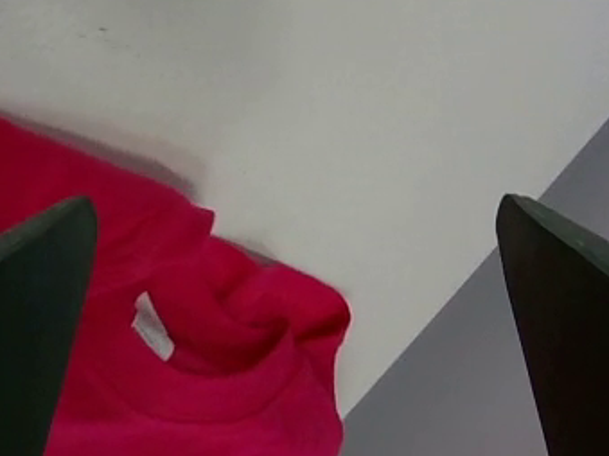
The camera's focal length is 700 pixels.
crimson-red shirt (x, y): column 191, row 438
